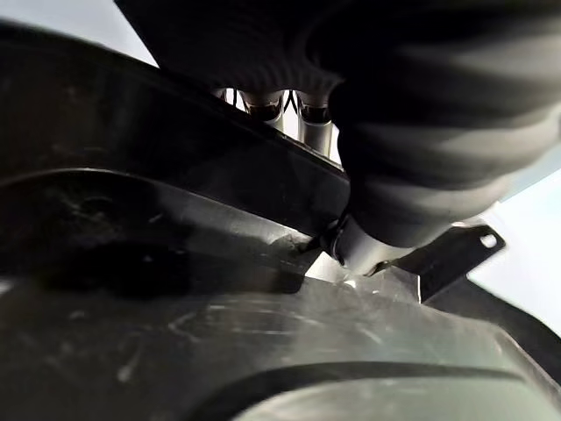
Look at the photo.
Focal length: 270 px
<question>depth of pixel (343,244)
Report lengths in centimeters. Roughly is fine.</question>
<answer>10 centimeters</answer>
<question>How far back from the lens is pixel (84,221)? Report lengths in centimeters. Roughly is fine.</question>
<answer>13 centimeters</answer>
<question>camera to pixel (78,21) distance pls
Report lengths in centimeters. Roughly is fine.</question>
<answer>16 centimeters</answer>
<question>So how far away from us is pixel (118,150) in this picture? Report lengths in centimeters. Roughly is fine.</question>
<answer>12 centimeters</answer>
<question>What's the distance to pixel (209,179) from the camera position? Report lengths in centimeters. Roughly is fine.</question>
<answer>13 centimeters</answer>
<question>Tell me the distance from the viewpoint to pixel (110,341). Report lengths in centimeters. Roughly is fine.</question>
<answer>12 centimeters</answer>
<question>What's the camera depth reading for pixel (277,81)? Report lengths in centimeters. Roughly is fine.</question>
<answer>8 centimeters</answer>
